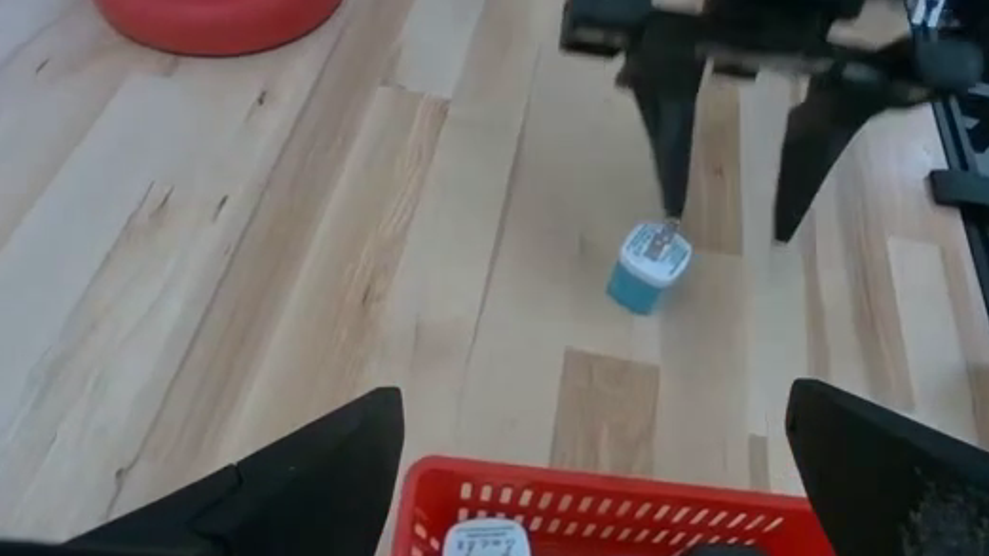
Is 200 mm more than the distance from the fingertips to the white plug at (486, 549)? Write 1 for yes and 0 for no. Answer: 1
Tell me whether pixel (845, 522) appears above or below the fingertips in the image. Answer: Below
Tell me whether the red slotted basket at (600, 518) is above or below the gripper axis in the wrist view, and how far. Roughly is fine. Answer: Down 97 mm
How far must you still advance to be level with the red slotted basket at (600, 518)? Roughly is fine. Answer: 87 mm
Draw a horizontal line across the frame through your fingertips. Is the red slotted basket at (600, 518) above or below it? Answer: Below
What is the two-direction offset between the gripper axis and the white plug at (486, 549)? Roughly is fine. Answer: Left 31 mm, down 97 mm
